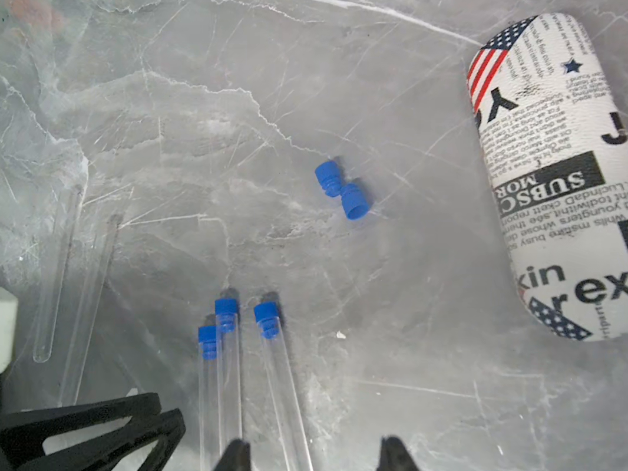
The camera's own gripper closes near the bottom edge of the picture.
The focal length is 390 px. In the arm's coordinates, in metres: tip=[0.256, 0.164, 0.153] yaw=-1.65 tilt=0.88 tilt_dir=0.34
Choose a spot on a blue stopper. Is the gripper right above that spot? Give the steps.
Blue stopper: at (329, 175)
Going straight down, the gripper lands at: (421, 413)
Gap right in the image ≈ -0.045 m
Gap up in the image ≈ 0.136 m
Image right, in the arm's axes = (cos(yaw), sin(yaw)) = (cos(-1.65), sin(-1.65)) = (-0.079, -0.997)
Image up, in the arm's axes = (-sin(yaw), cos(yaw)) = (0.997, -0.079)
Move = gap right * image right + gap up * image up = -0.045 * (-0.079, -0.997) + 0.136 * (0.997, -0.079) = (0.139, 0.034) m
Target = tip + move = (0.256, 0.164) + (0.139, 0.034) = (0.395, 0.198) m
Distance to move = sqrt(0.139^2 + 0.034^2) = 0.143 m
Lined up (within 0.02 m)? 0.143 >= 0.02, so no
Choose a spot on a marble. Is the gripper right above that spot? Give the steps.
Marble: at (258, 35)
Going straight down, the gripper lands at: (421, 413)
Gap right in the image ≈ -0.112 m
Gap up in the image ≈ 0.278 m
Image right, in the arm's axes = (cos(yaw), sin(yaw)) = (cos(-1.65), sin(-1.65)) = (-0.079, -0.997)
Image up, in the arm's axes = (-sin(yaw), cos(yaw)) = (0.997, -0.079)
Move = gap right * image right + gap up * image up = -0.112 * (-0.079, -0.997) + 0.278 * (0.997, -0.079) = (0.286, 0.090) m
Target = tip + move = (0.256, 0.164) + (0.286, 0.090) = (0.542, 0.254) m
Distance to move = sqrt(0.286^2 + 0.090^2) = 0.300 m
Lined up (within 0.02 m)? 0.300 >= 0.02, so no
